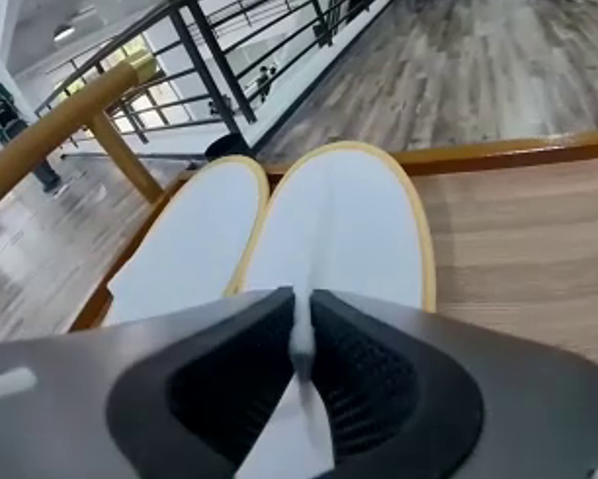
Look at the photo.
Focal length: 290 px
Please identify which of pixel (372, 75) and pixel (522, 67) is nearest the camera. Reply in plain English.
Comparing how far pixel (372, 75) and pixel (522, 67) are from the camera, the nearer is pixel (522, 67).

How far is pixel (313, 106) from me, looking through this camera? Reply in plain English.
Pixel (313, 106) has a depth from the camera of 1.85 meters.

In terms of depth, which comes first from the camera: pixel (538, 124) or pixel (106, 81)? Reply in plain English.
Of pixel (538, 124) and pixel (106, 81), the one in front from the camera's view is pixel (106, 81).

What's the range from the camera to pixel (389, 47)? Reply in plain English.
From the look of it, pixel (389, 47) is 2.08 meters from the camera.

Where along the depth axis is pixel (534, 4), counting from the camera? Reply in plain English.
Along the camera's viewing axis, pixel (534, 4) is 1.61 meters out.

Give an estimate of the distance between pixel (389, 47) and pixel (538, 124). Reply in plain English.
A string stretched from pixel (389, 47) to pixel (538, 124) would measure 1.66 meters.

